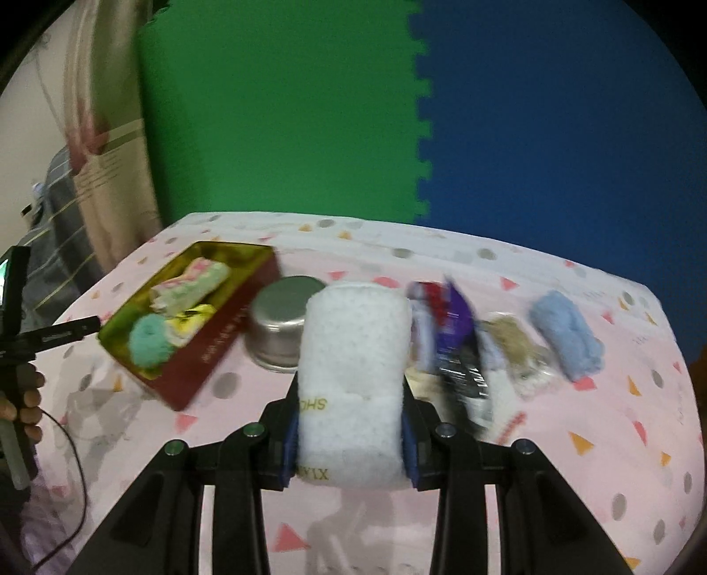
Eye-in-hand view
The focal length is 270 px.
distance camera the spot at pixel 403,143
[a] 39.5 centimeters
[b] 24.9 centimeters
[a]
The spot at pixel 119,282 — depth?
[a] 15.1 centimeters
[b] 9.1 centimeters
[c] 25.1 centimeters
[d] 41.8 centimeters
[d]
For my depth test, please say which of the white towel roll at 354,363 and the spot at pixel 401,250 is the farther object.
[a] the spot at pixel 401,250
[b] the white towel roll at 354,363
[a]
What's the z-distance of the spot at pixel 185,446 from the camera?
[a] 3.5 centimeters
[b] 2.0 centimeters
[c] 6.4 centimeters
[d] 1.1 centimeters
[c]
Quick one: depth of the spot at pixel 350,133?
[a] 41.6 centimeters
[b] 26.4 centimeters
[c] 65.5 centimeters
[a]
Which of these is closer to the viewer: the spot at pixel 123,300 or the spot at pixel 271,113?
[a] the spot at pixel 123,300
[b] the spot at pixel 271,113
[a]
